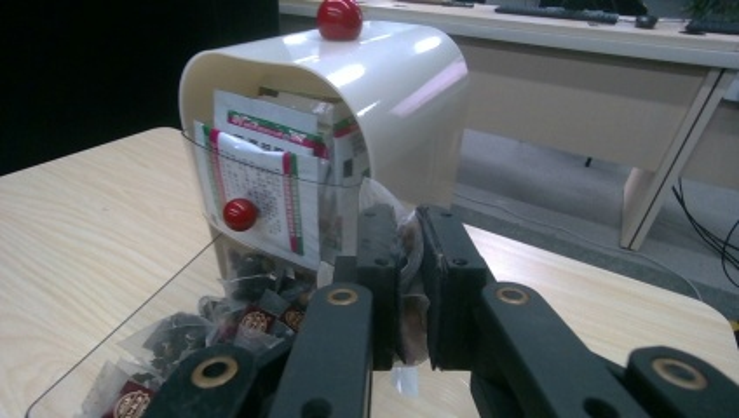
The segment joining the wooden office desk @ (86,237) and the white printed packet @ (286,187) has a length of 33.2 centimeters.
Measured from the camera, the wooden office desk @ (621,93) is 129.6 centimeters away.
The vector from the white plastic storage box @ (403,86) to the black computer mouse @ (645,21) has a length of 153.0 centimeters.
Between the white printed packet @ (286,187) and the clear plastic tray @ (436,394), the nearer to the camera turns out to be the white printed packet.
